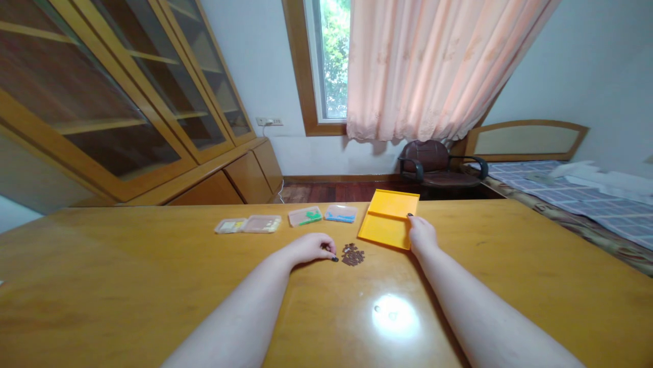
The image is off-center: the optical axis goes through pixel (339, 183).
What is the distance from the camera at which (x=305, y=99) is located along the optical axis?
132.6 centimetres

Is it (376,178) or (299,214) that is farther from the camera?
(376,178)

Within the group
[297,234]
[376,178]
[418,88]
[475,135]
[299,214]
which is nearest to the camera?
[297,234]

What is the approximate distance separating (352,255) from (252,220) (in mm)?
325

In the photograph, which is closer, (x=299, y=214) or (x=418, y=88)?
(x=299, y=214)

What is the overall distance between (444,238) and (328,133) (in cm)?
144.5

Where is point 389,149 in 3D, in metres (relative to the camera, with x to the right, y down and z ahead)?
(0.521, -0.465, 1.649)

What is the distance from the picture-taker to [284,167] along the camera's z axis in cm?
172.1

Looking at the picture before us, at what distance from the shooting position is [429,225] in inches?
14.71

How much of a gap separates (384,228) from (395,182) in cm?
155.5

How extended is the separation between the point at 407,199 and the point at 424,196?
155.0cm

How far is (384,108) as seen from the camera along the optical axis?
131.2 centimetres

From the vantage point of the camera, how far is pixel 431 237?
0.347 metres

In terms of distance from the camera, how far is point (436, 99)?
1.248 m

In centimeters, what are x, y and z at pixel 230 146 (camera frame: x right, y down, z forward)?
(-79.0, -35.6, 115.1)

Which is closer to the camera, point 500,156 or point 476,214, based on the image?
point 476,214

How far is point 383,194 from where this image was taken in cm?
48.4

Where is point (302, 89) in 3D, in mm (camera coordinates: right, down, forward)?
(-303, -1014, 1287)

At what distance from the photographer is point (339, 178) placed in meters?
1.910

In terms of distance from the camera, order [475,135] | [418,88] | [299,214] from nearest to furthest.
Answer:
[299,214]
[418,88]
[475,135]

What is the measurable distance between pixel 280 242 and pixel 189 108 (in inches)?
67.96

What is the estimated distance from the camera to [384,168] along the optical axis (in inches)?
71.41

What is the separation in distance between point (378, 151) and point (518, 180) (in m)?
1.121
